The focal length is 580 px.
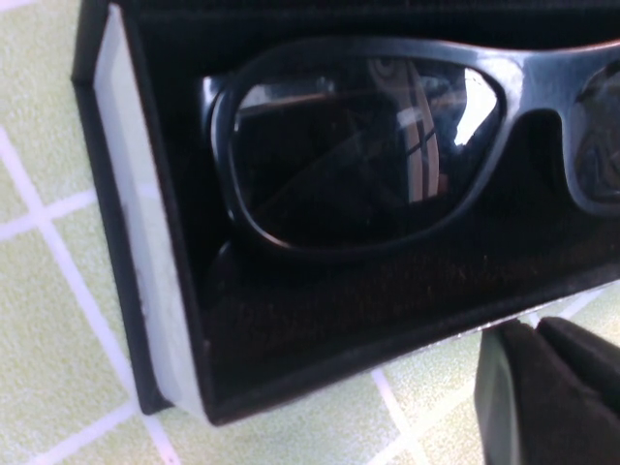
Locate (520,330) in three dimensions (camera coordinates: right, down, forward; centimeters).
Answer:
(3.8, 1.6, 10.4)

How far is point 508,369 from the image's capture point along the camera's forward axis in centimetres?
9.3

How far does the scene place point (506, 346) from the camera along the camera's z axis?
0.10 meters

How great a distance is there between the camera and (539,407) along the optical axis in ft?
0.26

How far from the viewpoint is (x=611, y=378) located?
8.7 cm

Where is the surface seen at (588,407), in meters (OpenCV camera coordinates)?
(0.038, 0.023, 0.080)

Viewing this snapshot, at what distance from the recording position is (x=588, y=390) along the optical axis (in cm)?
8.5

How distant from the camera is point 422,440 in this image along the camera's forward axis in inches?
5.12

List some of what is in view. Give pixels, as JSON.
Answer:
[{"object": "glasses", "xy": [387, 145]}]

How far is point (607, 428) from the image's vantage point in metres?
0.07

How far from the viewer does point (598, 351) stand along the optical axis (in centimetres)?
9.7
